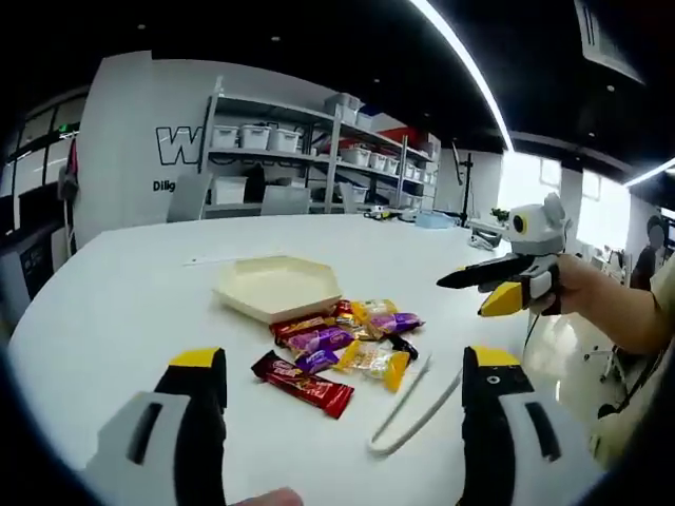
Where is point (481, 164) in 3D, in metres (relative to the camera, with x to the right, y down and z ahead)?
(3.222, -2.042, 4.146)

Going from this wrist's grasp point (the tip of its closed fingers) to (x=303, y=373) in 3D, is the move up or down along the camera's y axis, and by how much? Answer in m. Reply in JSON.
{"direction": "down", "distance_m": 0.064}

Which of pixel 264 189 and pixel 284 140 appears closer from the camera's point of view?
pixel 284 140

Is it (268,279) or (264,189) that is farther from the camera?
(264,189)

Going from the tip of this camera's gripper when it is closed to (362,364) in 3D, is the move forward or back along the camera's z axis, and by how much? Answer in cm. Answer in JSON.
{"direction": "forward", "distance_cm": 8.6}

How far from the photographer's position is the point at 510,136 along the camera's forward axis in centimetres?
320.9

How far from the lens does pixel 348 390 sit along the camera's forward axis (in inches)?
7.04

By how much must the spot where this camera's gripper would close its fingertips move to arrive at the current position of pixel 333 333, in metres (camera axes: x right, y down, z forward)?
(-0.008, 0.045, 0.128)

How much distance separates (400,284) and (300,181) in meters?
2.496

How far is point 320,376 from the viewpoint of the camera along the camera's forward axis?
189mm

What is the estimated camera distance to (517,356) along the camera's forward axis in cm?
22.1

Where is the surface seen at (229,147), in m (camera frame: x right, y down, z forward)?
(-1.099, -1.031, 1.793)

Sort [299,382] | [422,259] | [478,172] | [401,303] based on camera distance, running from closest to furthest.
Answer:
[299,382]
[401,303]
[422,259]
[478,172]

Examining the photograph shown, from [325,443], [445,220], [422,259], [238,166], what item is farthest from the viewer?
[238,166]

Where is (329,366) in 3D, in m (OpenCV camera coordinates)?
(-0.014, 0.120, 0.214)

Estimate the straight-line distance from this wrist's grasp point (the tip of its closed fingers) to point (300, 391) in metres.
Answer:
0.093

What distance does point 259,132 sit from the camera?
6.209 feet

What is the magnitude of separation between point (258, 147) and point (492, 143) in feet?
16.148

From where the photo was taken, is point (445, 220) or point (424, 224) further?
point (445, 220)

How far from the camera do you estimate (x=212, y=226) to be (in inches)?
31.70

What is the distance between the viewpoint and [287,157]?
2.270m

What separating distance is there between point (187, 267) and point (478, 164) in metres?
5.574

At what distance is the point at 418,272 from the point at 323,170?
9.298 feet

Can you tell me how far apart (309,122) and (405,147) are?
5.483 ft

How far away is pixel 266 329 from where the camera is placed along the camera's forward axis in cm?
26.5

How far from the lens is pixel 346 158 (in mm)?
2941

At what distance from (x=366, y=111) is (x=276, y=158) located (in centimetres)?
203.3
